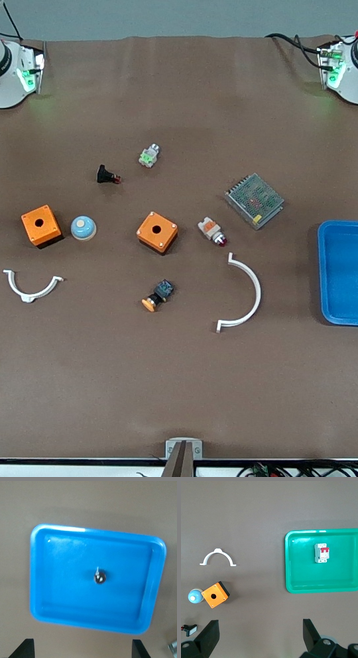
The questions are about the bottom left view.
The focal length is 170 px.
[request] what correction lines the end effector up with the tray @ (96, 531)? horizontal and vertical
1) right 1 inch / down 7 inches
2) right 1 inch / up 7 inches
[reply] 2
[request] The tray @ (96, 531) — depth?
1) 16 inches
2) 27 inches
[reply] 1
